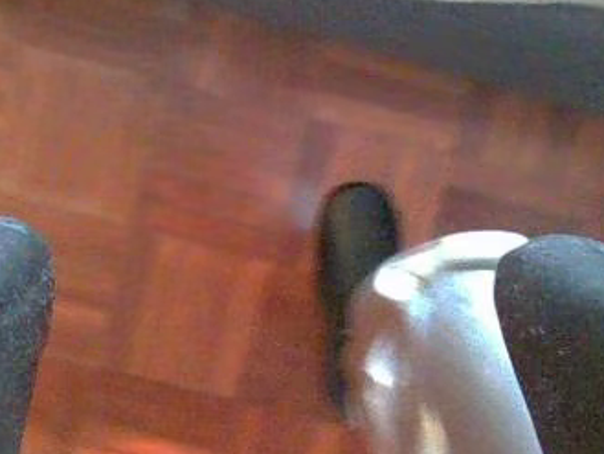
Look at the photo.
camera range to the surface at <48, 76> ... 66.9cm
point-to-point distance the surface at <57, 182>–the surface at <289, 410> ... 30.8cm
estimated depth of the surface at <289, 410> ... 71.0cm
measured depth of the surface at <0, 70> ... 66.7cm
